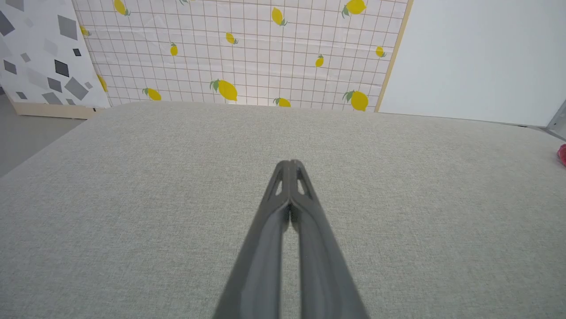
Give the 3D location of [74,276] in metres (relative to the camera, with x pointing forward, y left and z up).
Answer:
(0.171, 0.176, -0.105)

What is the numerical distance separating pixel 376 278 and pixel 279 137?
22.9 cm

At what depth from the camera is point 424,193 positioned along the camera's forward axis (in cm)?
26.2

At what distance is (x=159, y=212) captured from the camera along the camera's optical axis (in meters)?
0.224

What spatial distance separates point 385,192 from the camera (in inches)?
10.24

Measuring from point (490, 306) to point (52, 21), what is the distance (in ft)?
4.560

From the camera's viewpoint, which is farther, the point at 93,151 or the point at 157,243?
the point at 93,151

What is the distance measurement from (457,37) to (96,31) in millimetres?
1548

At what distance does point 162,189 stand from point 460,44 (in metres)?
1.340

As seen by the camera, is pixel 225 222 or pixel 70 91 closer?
pixel 225 222

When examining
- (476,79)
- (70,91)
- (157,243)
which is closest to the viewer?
(157,243)

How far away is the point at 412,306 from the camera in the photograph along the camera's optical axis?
0.558ft

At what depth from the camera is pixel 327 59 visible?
34.12 inches

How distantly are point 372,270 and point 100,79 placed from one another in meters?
1.230

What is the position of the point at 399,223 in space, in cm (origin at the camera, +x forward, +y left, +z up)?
(22.8, -12.5, -7.5)

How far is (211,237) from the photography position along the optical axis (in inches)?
8.08

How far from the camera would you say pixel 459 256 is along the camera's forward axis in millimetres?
203

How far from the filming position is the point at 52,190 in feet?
0.790

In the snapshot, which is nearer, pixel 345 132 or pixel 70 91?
pixel 345 132

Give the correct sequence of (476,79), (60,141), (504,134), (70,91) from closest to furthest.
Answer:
(60,141)
(504,134)
(70,91)
(476,79)

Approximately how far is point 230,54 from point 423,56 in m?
0.901

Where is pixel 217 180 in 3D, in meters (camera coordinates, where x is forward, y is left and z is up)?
(0.262, 0.079, -0.035)

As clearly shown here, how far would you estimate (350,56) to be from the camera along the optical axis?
33.75 inches
